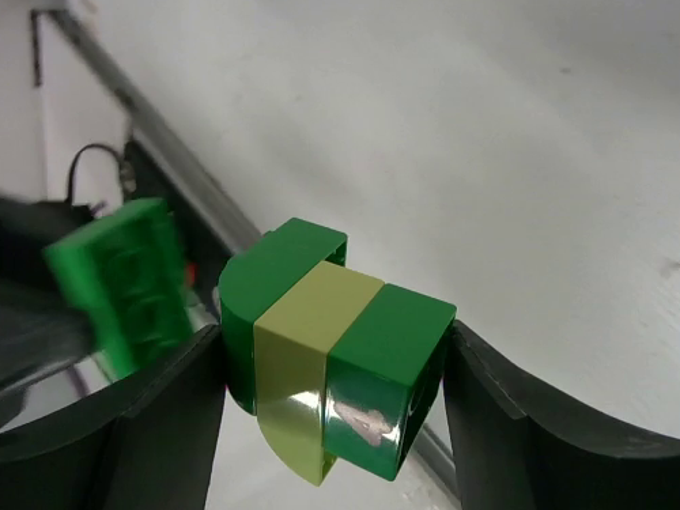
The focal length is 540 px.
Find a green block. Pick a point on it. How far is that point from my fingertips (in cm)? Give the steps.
Where the fingertips would meet: pixel (336, 333), depth ≈ 14.9 cm
Green block: pixel (117, 267), depth ≈ 14.6 cm
Ahead = object depth - fingertip depth = 14.6 - 14.9 = -0.3 cm
Right of the fingertips ≈ -5.9 cm
Down from the fingertips ≈ -1.8 cm
Distance = √(ahead² + right² + down²) = √((-0.3)² + (-5.9)² + (-1.8)²) = 6.2 cm
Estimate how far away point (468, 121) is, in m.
0.252
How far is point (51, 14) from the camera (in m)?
0.544
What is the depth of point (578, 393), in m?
0.256
